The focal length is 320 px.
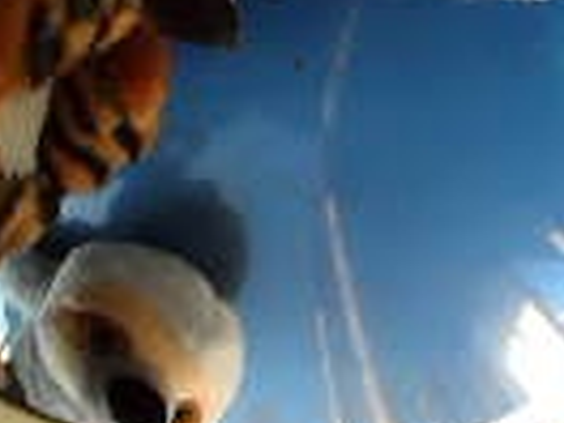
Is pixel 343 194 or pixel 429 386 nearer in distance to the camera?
pixel 343 194

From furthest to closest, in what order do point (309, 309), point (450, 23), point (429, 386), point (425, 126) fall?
point (429, 386) > point (309, 309) > point (425, 126) > point (450, 23)

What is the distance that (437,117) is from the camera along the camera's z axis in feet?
0.41

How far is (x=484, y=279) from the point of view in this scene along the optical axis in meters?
0.17

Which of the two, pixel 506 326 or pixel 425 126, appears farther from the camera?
pixel 506 326

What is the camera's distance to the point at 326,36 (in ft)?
0.37

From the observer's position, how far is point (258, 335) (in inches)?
7.23

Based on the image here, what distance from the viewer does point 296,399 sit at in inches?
8.59

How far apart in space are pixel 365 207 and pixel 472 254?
0.07 m

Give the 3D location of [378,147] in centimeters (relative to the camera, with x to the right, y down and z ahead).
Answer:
(3.9, -2.7, 13.2)

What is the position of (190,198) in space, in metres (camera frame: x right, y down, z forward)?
(-0.039, -0.005, 0.145)

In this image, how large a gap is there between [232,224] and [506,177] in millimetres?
135

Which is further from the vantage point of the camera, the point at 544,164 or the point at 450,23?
the point at 544,164

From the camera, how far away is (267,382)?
0.21 meters

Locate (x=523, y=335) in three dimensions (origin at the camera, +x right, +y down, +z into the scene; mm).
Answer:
(186, 109, 203)

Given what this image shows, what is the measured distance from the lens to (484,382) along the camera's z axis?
23.4cm

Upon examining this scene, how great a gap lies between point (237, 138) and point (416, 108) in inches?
2.87

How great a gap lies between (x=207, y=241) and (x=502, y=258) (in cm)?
16.3

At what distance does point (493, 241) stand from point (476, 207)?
0.100ft

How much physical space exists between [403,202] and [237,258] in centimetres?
8.1

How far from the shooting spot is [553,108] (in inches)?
4.55

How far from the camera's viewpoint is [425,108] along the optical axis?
0.403ft

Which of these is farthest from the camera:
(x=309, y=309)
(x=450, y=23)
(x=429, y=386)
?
(x=429, y=386)
